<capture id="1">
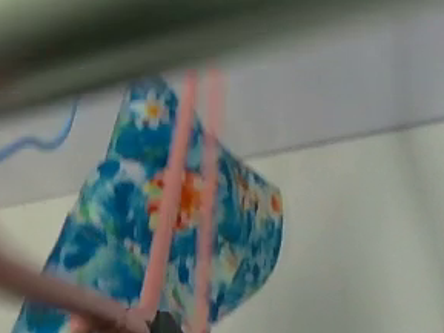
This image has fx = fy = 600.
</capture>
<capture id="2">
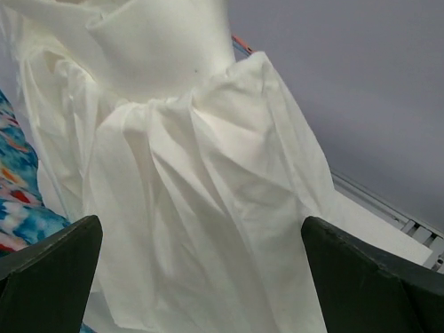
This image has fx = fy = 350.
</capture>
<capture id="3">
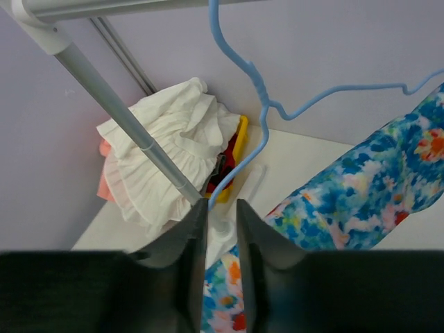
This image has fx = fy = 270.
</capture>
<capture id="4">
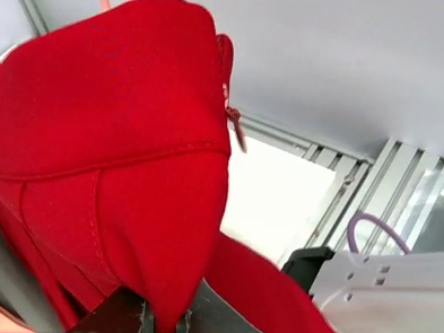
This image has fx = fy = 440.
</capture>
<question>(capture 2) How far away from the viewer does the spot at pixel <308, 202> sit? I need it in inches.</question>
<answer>about 5.9 in</answer>
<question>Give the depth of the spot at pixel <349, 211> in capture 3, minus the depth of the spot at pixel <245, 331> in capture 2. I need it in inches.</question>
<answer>2.5 in</answer>
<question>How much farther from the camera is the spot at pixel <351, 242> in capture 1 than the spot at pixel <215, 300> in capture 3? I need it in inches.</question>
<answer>13.2 in</answer>
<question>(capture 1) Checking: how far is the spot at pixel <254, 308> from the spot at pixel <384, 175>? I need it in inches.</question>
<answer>about 7.1 in</answer>
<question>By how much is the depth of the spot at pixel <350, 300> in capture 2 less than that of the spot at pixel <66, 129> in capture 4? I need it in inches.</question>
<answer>0.9 in</answer>
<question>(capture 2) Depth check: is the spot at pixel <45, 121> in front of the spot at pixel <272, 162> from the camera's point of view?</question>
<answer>no</answer>
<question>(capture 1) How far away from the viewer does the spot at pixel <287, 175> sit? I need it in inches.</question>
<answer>about 24.4 in</answer>
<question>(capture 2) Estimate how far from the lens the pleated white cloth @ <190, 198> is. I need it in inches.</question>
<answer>about 6.0 in</answer>
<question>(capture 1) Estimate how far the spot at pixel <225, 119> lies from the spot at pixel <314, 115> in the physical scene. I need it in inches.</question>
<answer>about 3.3 in</answer>
